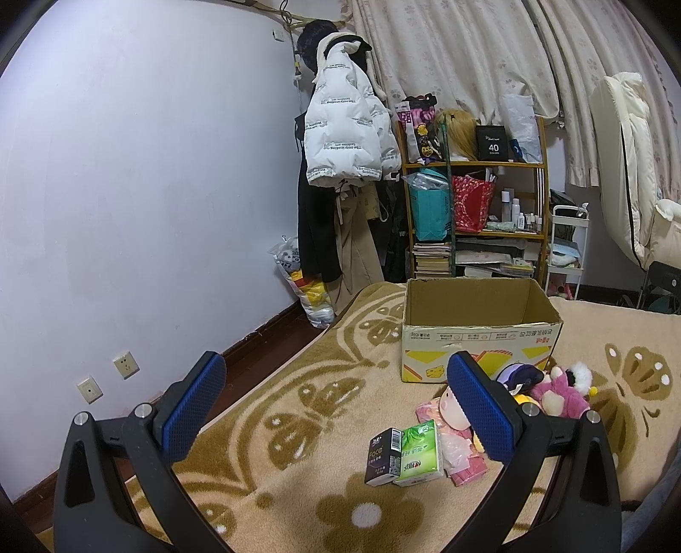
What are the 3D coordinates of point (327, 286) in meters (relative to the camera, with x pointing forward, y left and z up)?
(1.289, 0.044, -0.043)

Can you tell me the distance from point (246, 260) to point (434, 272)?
2.965 feet

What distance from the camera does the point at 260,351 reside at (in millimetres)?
1283

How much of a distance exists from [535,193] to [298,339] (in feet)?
4.89

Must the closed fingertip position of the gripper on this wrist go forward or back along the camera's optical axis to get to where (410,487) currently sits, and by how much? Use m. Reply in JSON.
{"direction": "forward", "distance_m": 0.089}

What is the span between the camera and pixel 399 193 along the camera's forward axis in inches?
50.59

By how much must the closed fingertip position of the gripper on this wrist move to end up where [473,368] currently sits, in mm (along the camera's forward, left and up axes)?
(-44, -53, 0)

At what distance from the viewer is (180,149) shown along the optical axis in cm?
83.2

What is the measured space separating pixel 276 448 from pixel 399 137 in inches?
47.70

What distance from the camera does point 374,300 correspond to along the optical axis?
687 mm

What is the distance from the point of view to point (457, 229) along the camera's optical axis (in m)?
1.10

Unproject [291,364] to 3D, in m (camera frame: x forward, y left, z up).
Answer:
(0.496, 0.090, -0.172)

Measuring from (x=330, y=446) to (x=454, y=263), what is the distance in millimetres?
1015

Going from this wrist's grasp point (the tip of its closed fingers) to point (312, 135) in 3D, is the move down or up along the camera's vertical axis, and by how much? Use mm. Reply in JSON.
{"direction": "up", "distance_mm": 569}

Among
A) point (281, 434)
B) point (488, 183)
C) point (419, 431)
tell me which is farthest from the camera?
point (488, 183)

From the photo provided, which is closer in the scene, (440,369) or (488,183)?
(440,369)

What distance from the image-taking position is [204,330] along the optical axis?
40.56 inches

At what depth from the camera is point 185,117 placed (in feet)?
2.65

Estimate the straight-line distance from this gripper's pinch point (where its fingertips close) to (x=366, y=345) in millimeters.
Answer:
390

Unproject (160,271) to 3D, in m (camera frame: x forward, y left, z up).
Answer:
(0.846, 0.678, 0.025)

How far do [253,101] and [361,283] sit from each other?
110.2 cm

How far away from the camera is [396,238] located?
1.34 m

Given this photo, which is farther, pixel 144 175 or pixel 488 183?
pixel 488 183

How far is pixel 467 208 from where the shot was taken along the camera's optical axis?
1.05 m

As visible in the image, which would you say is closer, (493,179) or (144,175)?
(144,175)

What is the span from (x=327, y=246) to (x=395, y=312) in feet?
2.12

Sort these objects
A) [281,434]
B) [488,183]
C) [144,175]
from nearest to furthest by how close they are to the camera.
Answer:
[281,434] < [144,175] < [488,183]
